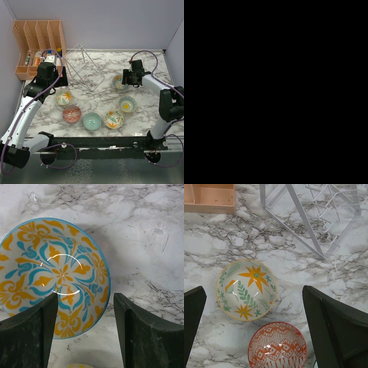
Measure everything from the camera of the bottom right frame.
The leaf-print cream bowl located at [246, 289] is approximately 12.1 cm in width.
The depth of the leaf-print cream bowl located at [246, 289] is 37.6 cm.
